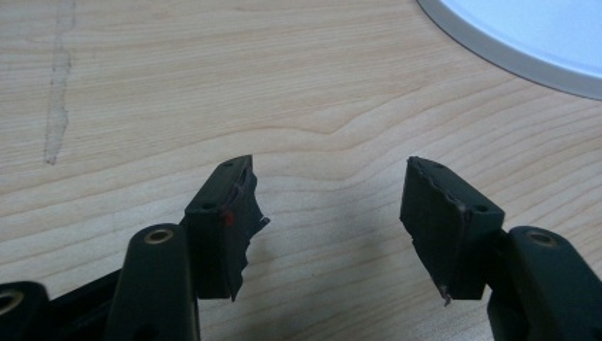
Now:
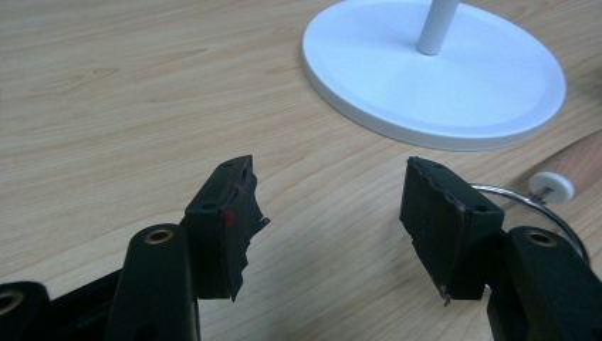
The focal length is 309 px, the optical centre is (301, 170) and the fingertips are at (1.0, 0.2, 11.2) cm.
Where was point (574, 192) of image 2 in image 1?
out of view
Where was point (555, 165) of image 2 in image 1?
out of view
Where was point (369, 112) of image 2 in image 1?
[512, 46]
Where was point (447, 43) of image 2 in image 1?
out of view
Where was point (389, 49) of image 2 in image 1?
out of view
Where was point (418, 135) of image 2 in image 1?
[566, 77]
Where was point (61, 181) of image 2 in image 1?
[143, 82]
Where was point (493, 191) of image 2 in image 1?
out of view
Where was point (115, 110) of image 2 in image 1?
[199, 14]
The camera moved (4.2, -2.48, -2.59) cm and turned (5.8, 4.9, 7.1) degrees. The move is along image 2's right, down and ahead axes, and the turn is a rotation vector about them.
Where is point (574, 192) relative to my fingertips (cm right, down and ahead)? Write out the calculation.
Same point in image 1: out of view, so can't triangulate
Depth by eye ≈ 15.8 cm
Right of the camera = (x - centre x) * depth / focal length = (574 - 301) * 15.8 / 309 = 14.0 cm
Down from the camera = (y - centre y) * depth / focal length = (192 - 170) * 15.8 / 309 = 1.1 cm
From the fingertips = (right, down, depth) - fingertips = (14.0, 1.1, 15.8) - (1.0, 0.2, 11.2) = (13.0, 0.9, 4.6) cm
Between the fingers? no
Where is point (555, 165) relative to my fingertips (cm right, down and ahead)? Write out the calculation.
Same point in image 1: out of view, so can't triangulate
Depth by eye ≈ 16.8 cm
Right of the camera ≈ 14.0 cm
Down from the camera ≈ -0.3 cm
From the fingertips = (right, down, depth) - fingertips = (14.0, -0.3, 16.8) - (1.0, 0.2, 11.2) = (13.0, -0.5, 5.6) cm
Between the fingers? no
